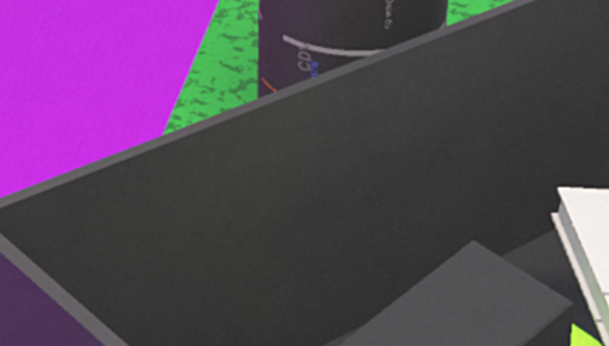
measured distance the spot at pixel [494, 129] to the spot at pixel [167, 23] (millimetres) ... 1851
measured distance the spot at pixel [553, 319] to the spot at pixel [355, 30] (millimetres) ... 191
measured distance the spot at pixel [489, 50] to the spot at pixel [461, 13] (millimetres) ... 264
